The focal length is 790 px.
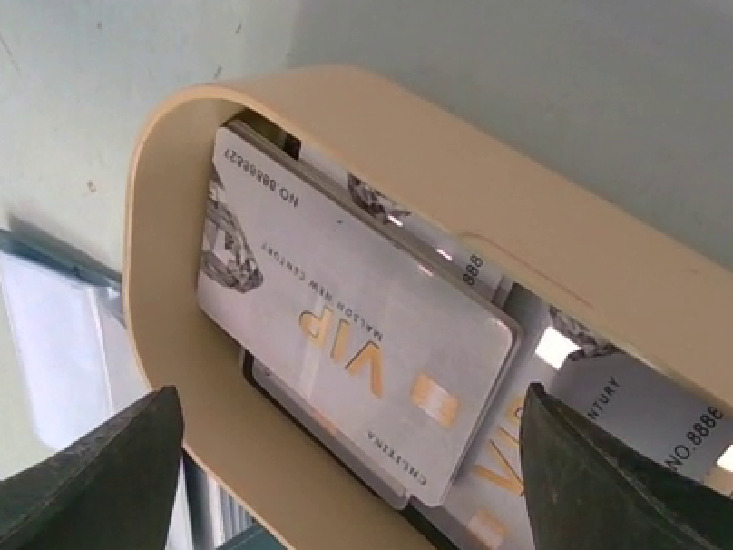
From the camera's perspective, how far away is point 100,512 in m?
0.10

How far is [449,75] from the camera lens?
16.5 centimetres

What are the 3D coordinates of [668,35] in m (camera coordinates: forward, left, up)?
(0.135, -0.051, 0.040)

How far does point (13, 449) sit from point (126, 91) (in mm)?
261

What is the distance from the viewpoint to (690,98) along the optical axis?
13.6cm

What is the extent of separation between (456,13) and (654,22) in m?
0.04

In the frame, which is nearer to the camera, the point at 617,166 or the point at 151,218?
the point at 617,166

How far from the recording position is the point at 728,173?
0.444ft

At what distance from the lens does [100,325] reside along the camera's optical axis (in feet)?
0.92

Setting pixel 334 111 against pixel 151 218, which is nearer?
pixel 334 111

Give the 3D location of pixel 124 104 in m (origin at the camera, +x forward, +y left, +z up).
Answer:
(0.242, 0.074, 0.052)

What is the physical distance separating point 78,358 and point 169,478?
0.18m

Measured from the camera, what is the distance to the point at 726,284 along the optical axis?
4.95 inches

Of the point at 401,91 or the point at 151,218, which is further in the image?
the point at 151,218

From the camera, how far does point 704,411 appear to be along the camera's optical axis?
0.13m

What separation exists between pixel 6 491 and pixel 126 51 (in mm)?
169

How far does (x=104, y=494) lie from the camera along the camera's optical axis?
10.0 centimetres

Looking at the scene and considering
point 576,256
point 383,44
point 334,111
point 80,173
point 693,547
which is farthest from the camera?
point 80,173

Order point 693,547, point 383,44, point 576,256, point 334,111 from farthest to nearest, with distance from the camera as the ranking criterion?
point 383,44
point 334,111
point 576,256
point 693,547

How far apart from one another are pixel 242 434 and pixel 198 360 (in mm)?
24

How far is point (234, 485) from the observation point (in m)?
0.19

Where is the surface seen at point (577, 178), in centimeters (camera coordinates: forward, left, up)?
(15.4, -4.1, 1.9)
